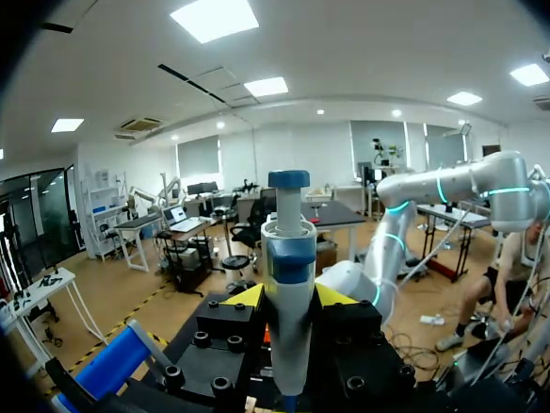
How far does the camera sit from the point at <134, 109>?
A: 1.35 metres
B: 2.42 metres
B
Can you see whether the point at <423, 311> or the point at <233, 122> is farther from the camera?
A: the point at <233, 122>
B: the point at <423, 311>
A
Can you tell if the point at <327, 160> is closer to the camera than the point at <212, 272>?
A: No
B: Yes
A
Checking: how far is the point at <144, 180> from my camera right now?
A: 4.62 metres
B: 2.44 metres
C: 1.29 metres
A
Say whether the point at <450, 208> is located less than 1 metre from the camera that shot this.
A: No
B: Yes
A
